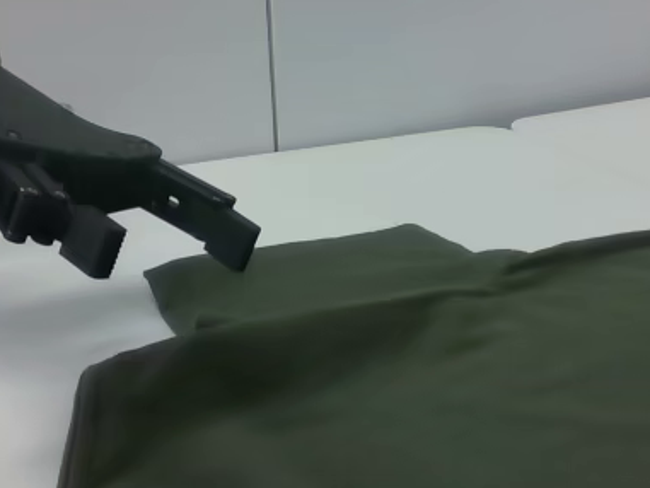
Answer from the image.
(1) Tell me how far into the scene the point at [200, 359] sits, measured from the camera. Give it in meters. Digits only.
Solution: 0.498
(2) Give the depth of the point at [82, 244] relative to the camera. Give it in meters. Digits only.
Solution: 0.402
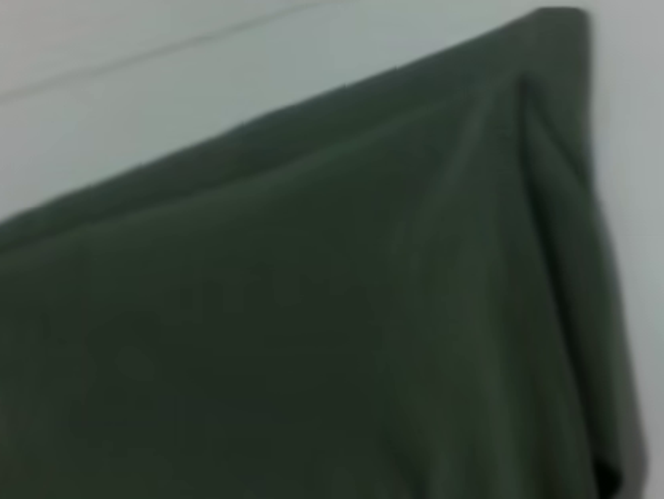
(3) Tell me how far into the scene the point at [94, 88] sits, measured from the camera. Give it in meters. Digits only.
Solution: 0.505
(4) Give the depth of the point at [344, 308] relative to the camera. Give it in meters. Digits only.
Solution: 0.352
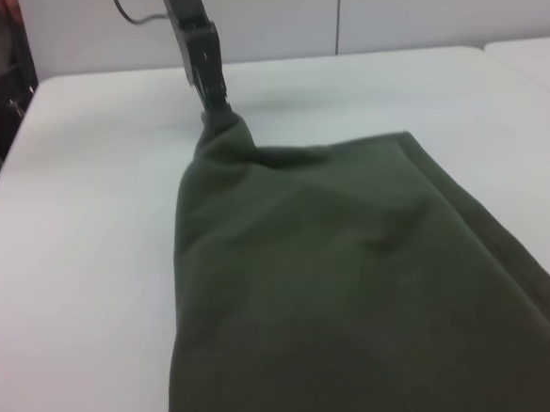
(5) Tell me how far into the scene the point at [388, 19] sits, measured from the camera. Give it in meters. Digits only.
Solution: 0.814
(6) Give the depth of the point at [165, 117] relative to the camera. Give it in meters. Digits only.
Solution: 0.638
